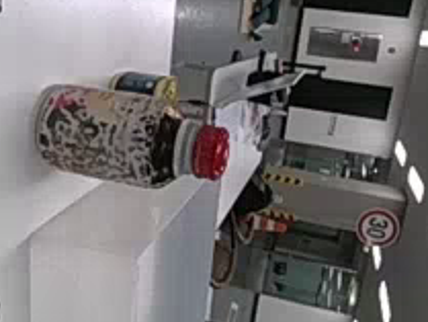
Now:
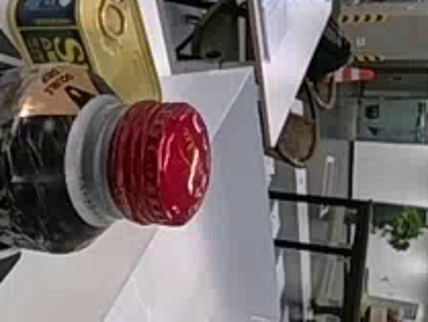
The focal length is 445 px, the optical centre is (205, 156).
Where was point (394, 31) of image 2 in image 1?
[308, 196]
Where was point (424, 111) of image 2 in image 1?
[327, 277]
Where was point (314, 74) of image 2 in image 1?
[238, 211]
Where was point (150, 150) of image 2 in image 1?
[214, 145]
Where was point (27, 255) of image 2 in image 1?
[97, 213]
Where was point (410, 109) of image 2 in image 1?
[314, 272]
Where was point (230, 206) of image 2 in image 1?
[182, 260]
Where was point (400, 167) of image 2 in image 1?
out of view
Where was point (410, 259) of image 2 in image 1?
out of view
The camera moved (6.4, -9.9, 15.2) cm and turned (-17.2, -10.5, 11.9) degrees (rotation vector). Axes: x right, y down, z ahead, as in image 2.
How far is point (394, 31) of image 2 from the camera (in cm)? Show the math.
Match in image 1: (308, 196)
Lens distortion: small
With the camera's turn undone = (308, 196) rotated by (17.2, 10.5, -11.9) degrees = (395, 26)
Shift in y = 26 − 31 = -5 px, too small to triangulate
Estimated depth ≈ 738.0 cm
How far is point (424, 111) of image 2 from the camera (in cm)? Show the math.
Match in image 1: (327, 277)
Lens distortion: small
With the camera's turn undone = (327, 277) rotated by (17.2, 10.5, -11.9) degrees = (425, 107)
Shift in y = 107 − 111 = -4 px, too small to triangulate
Estimated depth ≈ 942.8 cm
